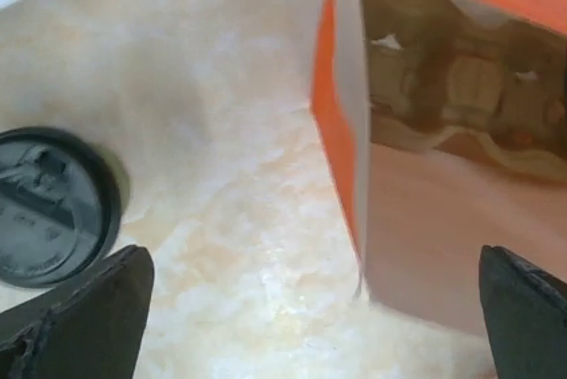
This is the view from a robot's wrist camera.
The orange bag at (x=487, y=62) has a depth from the camera of 407 mm.
The lateral shift required before the jaws line up with the orange bag is 122 mm to the right.
Distance from the claw tips to the black lid is estimated at 216 mm.
